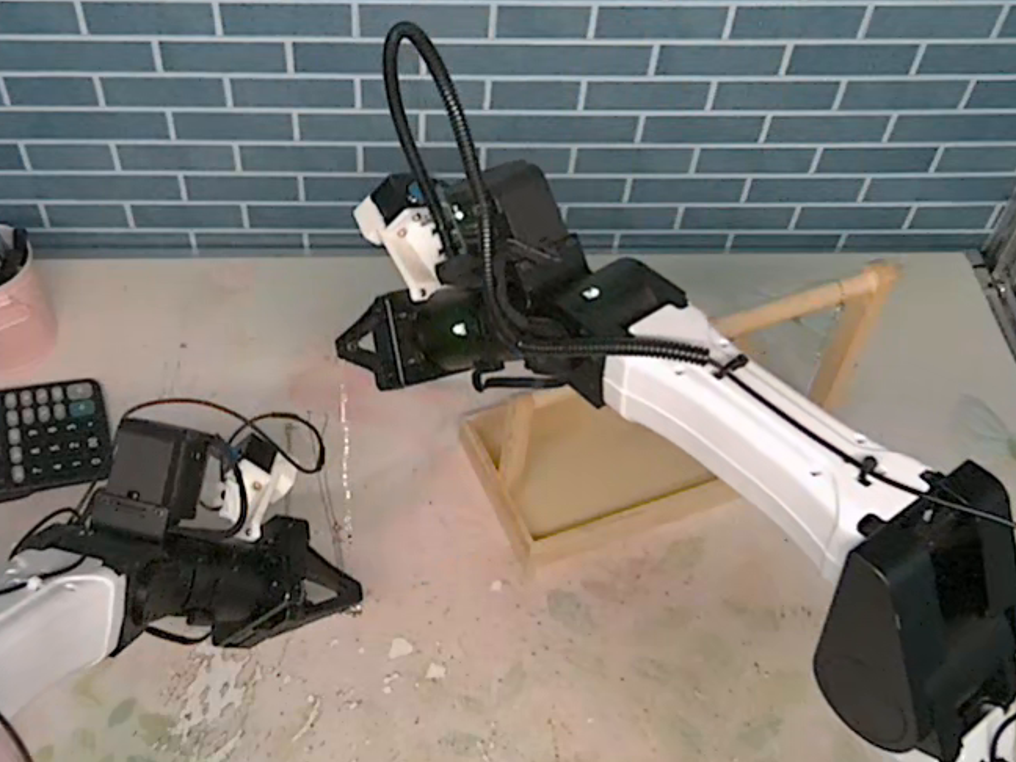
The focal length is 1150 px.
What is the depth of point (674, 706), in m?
0.92
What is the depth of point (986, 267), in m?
1.27
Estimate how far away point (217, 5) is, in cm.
103.7
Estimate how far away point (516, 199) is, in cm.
70.7
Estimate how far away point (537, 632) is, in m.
0.96
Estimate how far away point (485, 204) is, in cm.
70.3
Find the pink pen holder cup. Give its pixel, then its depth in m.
(8, 325), 1.071 m
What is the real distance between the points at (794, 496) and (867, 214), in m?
0.75
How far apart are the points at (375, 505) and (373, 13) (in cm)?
44.4
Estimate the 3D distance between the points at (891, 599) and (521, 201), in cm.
31.5
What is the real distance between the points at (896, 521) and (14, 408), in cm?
80.4
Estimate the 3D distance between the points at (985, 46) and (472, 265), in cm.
64.4
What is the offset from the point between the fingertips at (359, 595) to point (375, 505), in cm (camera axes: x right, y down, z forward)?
0.6, -4.7, 16.6
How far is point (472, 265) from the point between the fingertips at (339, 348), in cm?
18.2
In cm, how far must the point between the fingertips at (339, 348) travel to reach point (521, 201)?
23.1
